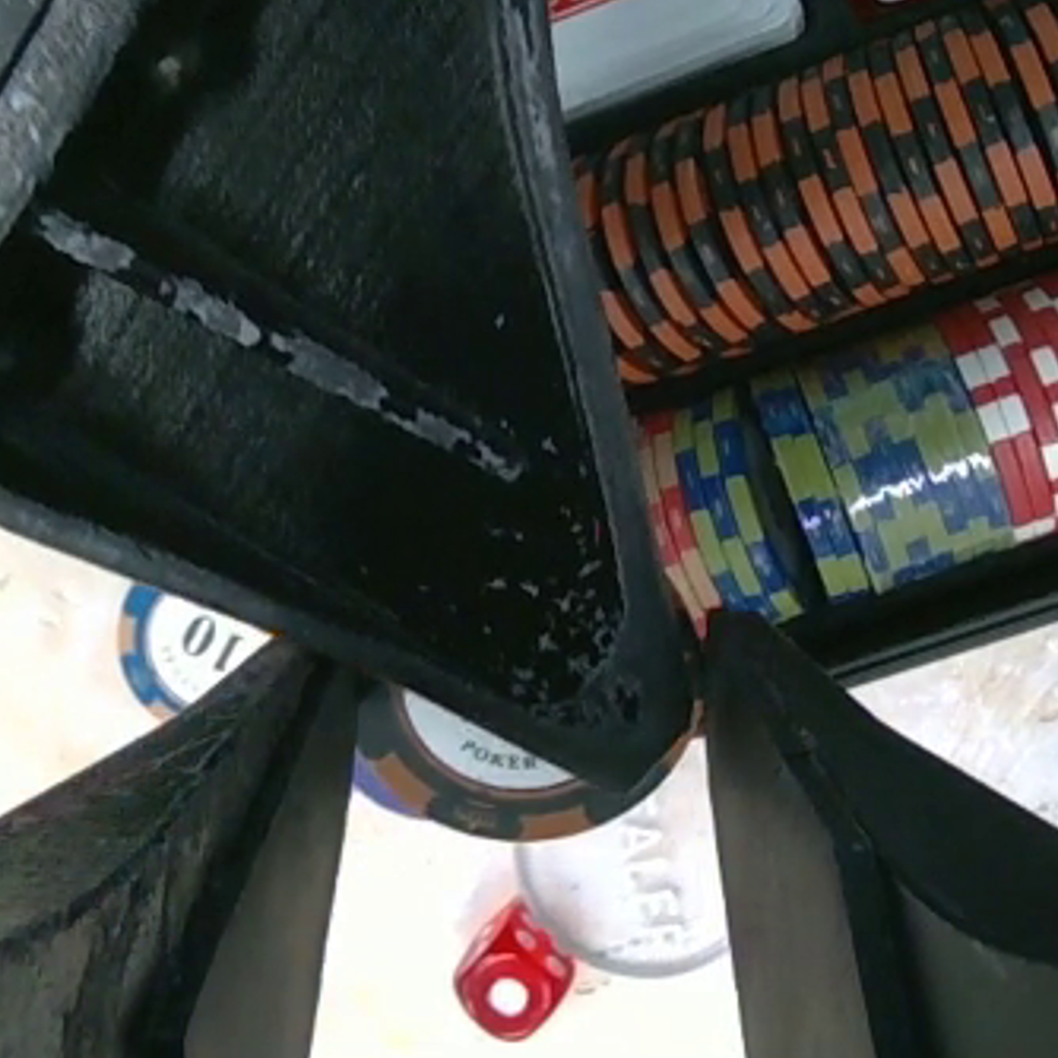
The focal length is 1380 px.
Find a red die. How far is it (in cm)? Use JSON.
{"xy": [508, 970], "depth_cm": 25.5}
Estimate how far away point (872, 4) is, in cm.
22.0
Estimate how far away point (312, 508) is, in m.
0.123
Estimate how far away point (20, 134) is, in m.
0.099
